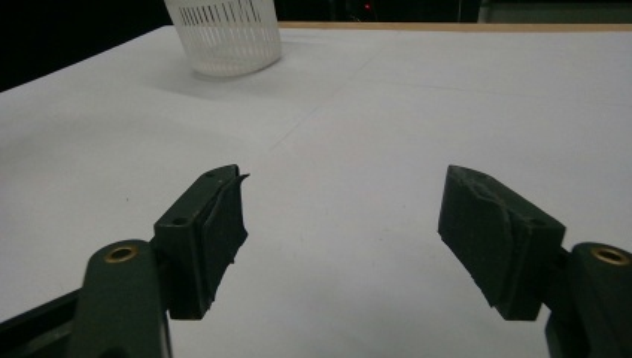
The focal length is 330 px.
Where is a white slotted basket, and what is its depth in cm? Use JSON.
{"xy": [227, 29], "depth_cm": 34.8}
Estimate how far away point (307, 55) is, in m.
0.40
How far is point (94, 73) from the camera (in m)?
0.48
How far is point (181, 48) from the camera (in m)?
0.51
